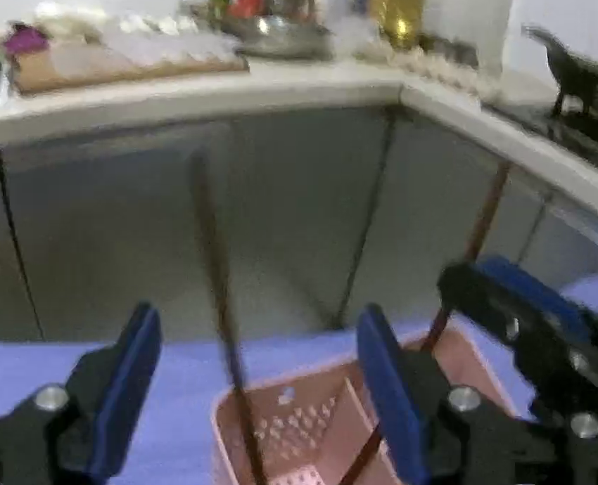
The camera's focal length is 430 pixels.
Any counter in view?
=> yes
